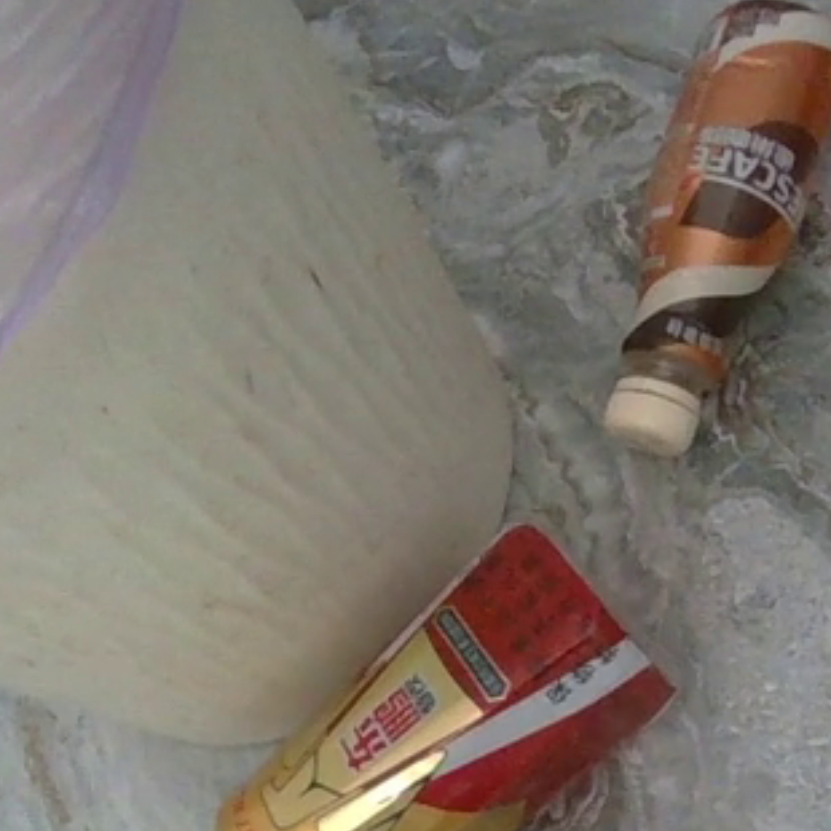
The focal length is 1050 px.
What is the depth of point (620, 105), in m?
0.471
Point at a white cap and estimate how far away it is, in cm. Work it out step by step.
Pixel: (650, 416)
Edges: (609, 401), (695, 430)
Size in pixels = √((695 − 609)² + (430 − 401)²) = 91 px
Actual size ≈ 3.2 cm
Distance = focal length × actual size / size in pixels = 1050 × 3.2 / 91 = 36.9 cm
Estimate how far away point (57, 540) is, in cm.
23.4
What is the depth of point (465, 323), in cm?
36.1
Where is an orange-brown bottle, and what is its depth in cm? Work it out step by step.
Pixel: (762, 89)
Edges: (643, 448), (791, 3)
Size in pixels = √((791 − 643)² + (448 − 3)²) = 469 px
Actual size ≈ 16.7 cm
Distance = focal length × actual size / size in pixels = 1050 × 16.7 / 469 = 37.4 cm
